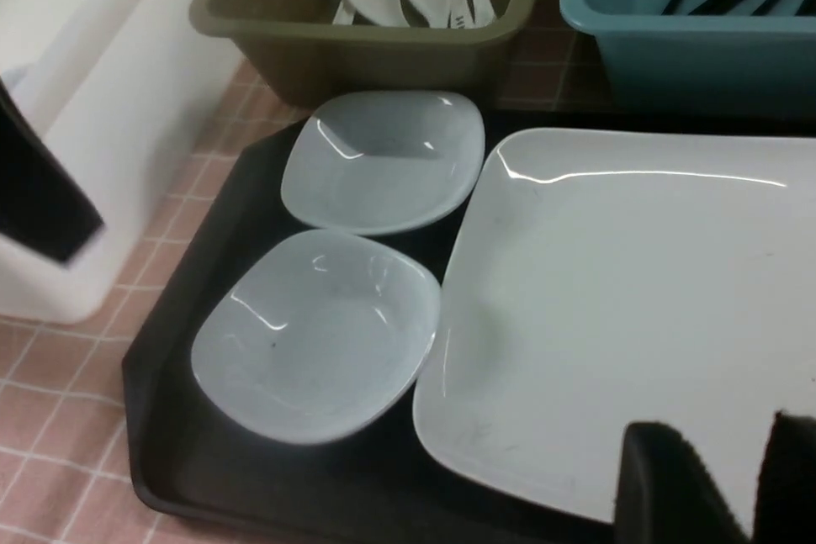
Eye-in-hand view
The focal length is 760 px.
**Question:** Teleop here, how wide is the small dish near [314, 336] so I can set the jaws in m?
**Answer:** about 0.132 m

**Question:** Which sits closer to the camera, the tray near [355, 496] or the small dish near [314, 336], in this frame?
**Answer:** the tray

**Question:** How far apart are the small dish near [314, 336] and the tray near [355, 496] in real space, point to point in m?
**Answer:** about 0.105 m

